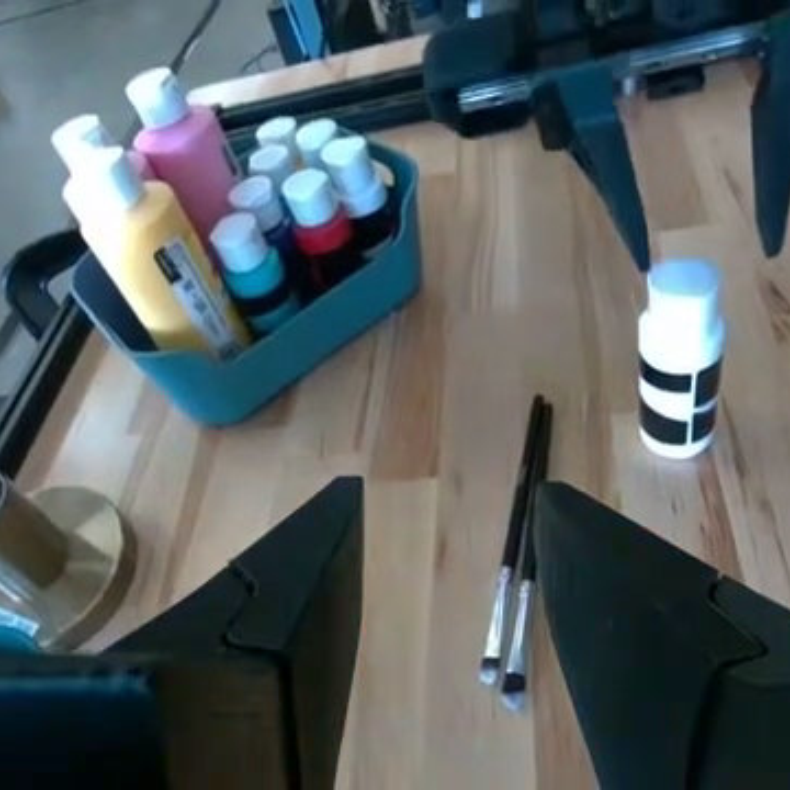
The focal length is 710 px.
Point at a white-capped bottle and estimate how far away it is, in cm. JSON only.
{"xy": [679, 321], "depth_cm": 27.8}
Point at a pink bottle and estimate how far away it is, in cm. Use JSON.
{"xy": [181, 141], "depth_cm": 38.6}
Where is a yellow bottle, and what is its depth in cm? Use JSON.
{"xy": [137, 231], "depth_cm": 34.2}
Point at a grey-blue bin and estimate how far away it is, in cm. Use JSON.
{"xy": [220, 391], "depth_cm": 40.0}
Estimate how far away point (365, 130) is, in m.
0.64
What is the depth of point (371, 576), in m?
0.34
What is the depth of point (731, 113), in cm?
51.4
